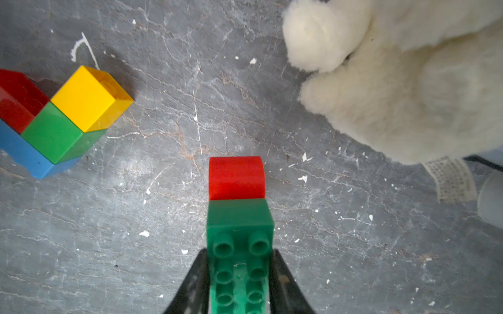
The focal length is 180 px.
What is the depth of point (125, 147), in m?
0.181
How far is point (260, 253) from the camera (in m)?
0.081
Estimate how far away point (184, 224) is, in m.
0.209
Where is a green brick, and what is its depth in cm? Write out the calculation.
Pixel: (240, 227)
Edge pixels: (208, 256), (270, 256)
Apparent size = 270 - 208 = 62 px
Physical size ≈ 3.0 cm
Distance = focal length * physical size / apparent size = 180 * 3.0 / 62 = 8.7 cm
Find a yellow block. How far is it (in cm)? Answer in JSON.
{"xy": [91, 98], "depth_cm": 13.9}
